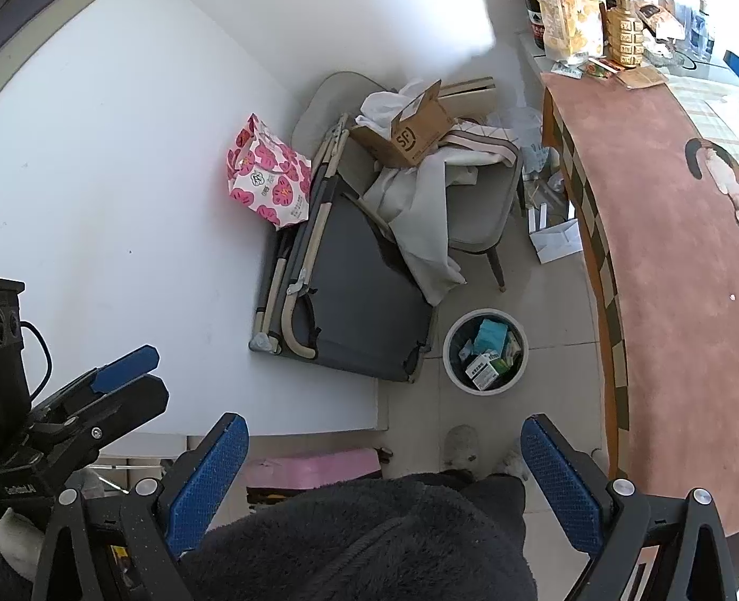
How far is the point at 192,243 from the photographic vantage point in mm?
559

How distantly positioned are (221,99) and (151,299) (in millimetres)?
505

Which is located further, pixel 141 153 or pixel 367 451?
pixel 367 451

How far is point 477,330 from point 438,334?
0.272 m

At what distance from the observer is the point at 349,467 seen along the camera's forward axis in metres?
0.945

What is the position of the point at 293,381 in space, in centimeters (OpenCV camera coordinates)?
(-19.2, 20.2, 78.8)

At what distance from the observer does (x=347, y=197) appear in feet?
2.504

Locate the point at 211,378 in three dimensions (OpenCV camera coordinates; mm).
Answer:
(-309, 148, 569)

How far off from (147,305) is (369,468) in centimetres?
89.9

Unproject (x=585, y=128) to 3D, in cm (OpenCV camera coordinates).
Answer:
(40.1, -33.4, 45.4)

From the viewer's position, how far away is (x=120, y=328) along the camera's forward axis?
0.404 metres

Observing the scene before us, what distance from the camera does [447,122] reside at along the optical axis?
2.573ft

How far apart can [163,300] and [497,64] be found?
1066 mm

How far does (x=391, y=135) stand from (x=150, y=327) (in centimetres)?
66.3

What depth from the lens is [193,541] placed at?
5.9 centimetres

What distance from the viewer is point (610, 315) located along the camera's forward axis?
474mm

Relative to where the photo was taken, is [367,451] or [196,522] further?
[367,451]

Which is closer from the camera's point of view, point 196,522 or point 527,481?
point 196,522

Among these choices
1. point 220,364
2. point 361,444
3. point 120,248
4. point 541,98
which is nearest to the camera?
point 120,248

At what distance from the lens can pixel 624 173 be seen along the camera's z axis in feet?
1.307

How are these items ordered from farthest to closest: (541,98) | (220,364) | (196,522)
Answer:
1. (541,98)
2. (220,364)
3. (196,522)

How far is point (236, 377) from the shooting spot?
626 mm

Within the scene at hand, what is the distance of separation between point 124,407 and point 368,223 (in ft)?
2.606
